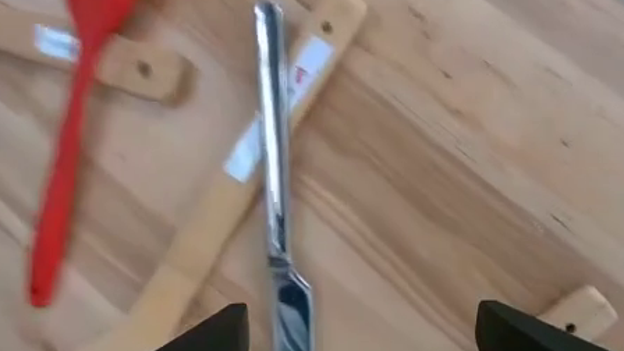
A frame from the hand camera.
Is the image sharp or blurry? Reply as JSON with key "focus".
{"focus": "blurry"}
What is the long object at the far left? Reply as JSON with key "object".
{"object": "red utensil, like a spoon or spatula"}
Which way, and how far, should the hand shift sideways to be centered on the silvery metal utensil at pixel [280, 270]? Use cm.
Looks like 3.1 cm left.
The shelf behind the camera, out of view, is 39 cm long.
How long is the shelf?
The shelf is 39 cm long.
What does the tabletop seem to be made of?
Light wood
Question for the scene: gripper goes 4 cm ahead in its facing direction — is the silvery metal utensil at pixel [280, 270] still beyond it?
Yes
